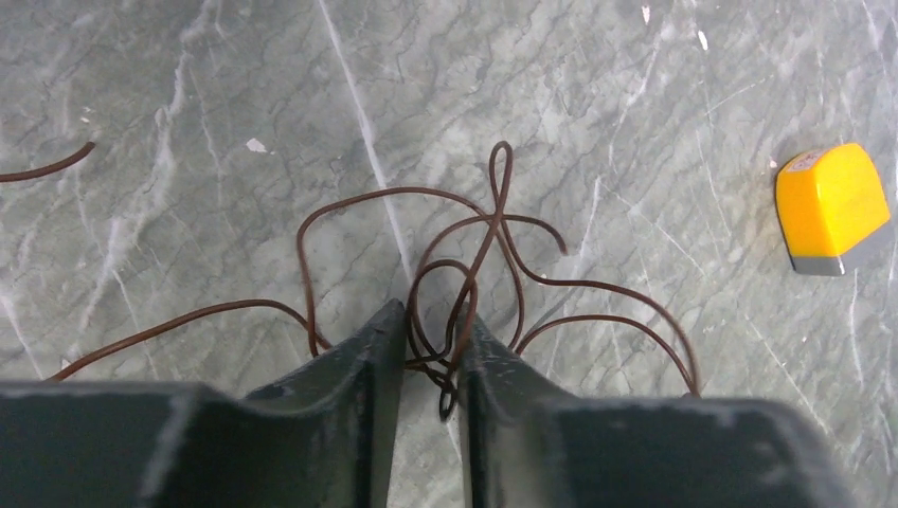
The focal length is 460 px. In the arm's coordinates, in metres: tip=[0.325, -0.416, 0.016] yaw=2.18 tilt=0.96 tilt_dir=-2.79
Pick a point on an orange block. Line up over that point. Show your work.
Orange block: at (831, 207)
Going straight down, the gripper lands at: (422, 308)
Error right in the picture ~ 0.178 m
Error up in the picture ~ 0.042 m
Picture right, in the arm's axes = (cos(yaw), sin(yaw)) = (cos(2.18), sin(2.18)) = (-0.572, 0.820)
Picture up, in the arm's axes = (-sin(yaw), cos(yaw)) = (-0.820, -0.572)
Move = error right * picture right + error up * picture up = 0.178 * (-0.572, 0.820) + 0.042 * (-0.820, -0.572) = (-0.136, 0.122) m
New position = tip + move = (0.325, -0.416) + (-0.136, 0.122) = (0.189, -0.294) m
Length of the move = sqrt((-0.136)**2 + 0.122**2) = 0.183 m
Lined up already (within 0.02 m)? 0.183 >= 0.02, so no
